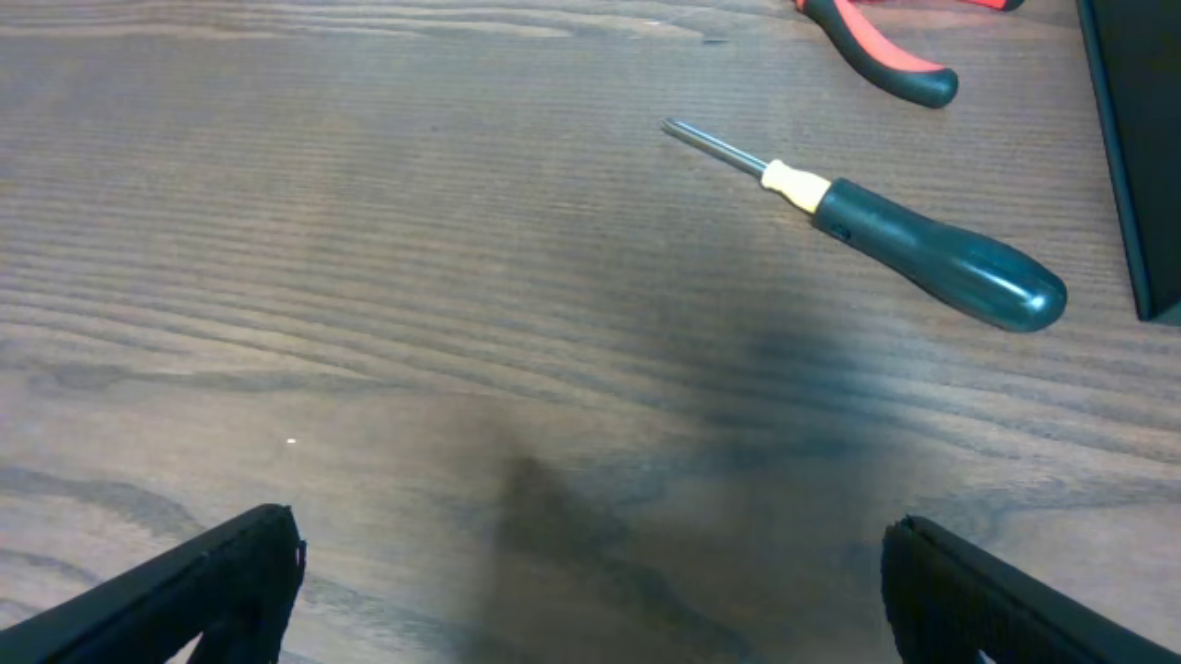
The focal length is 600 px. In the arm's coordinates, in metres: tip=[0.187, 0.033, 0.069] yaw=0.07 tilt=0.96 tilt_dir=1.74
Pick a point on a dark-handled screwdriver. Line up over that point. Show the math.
Dark-handled screwdriver: at (962, 266)
Spot straight below the gripper: (629, 594)
Offset right in the picture ≈ 0.104 m
Offset up in the picture ≈ 0.090 m
Picture right, in the arm's axes = (cos(yaw), sin(yaw)) = (cos(0.07), sin(0.07)) = (0.998, 0.070)
Picture up, in the arm's axes = (-sin(yaw), cos(yaw)) = (-0.070, 0.998)
Move = offset right × picture right + offset up × picture up = 0.104 × (0.998, 0.070) + 0.090 × (-0.070, 0.998) = (0.097, 0.097) m
Goal = tip + move = (0.187, 0.033) + (0.097, 0.097) = (0.284, 0.130) m
Distance to move = √(0.097² + 0.097²) = 0.137 m
Lined up to begin with (within 0.02 m)? 0.137 ≥ 0.02, so no
